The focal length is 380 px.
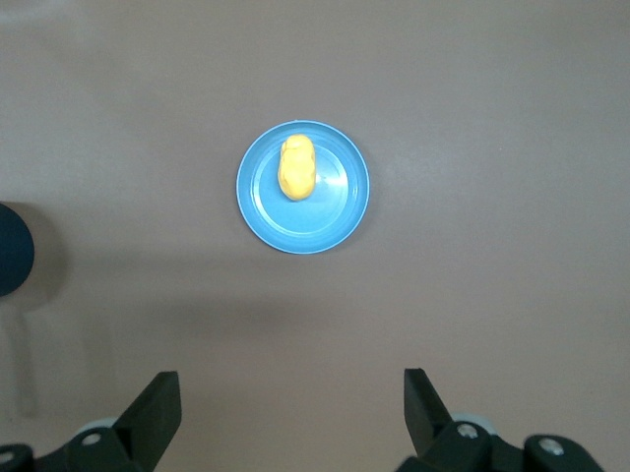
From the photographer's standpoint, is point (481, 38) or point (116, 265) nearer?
point (481, 38)

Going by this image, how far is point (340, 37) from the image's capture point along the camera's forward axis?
56.7 centimetres

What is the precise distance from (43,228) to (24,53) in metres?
0.27

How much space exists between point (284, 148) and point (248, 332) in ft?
0.96

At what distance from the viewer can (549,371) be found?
0.60m

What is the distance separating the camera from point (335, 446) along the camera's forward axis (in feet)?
2.04

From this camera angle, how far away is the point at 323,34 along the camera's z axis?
56.7 cm

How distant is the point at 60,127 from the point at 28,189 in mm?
112

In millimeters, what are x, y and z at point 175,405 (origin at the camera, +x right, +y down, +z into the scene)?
(-55, 65, 147)

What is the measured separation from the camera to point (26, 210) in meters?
0.60

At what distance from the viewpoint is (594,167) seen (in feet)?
1.87

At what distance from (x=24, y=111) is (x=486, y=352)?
2.690ft

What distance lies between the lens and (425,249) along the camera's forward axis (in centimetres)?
59.0

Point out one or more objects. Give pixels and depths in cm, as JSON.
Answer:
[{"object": "potato", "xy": [296, 167], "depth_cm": 53.0}]

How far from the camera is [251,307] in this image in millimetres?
606

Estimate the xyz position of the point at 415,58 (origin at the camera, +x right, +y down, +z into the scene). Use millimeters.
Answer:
(147, -268, 566)
